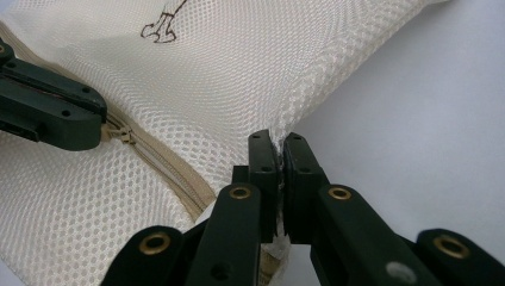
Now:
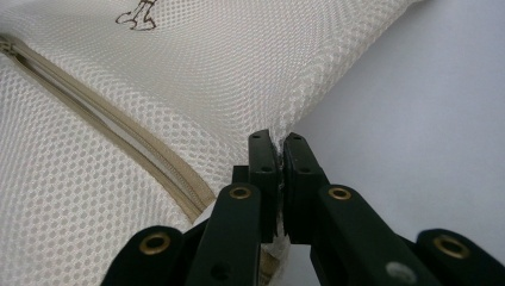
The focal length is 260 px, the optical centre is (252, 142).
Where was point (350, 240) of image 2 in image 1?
on the gripper
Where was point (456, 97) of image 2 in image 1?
[483, 98]
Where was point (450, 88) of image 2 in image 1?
[477, 89]
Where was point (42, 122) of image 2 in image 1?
hidden
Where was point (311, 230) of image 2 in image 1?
on the gripper
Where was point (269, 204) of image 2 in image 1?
on the gripper
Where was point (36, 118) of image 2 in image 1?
hidden
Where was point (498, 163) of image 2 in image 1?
out of view
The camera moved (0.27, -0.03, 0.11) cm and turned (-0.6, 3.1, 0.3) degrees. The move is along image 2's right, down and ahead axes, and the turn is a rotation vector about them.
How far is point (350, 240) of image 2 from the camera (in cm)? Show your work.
Same point in image 1: it moves with the camera, so can't triangulate
Depth by eye ≈ 5.3 cm
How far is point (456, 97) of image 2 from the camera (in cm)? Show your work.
Same point in image 1: (483, 98)
Lens distortion: small
Corrected for the turn = (483, 98) rotated by (0.6, -3.1, -0.3) degrees = (459, 96)
Disparity in x = 459 − 456 = 3 px, too small to triangulate
Depth by eye ≈ 15.2 cm
